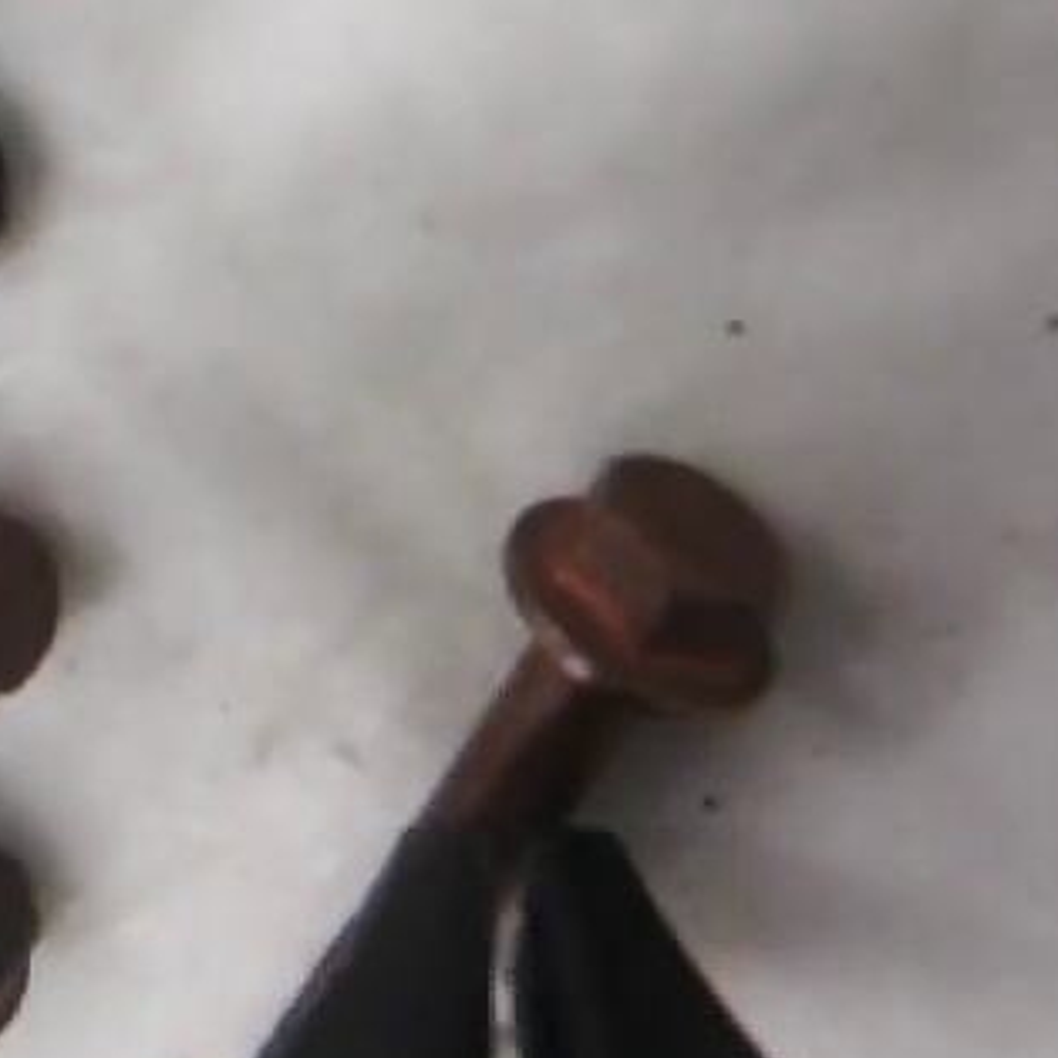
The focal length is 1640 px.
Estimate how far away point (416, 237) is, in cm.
11.7
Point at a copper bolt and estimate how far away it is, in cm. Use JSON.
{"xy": [645, 581], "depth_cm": 10.5}
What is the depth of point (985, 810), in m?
0.117
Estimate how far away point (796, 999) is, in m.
0.125
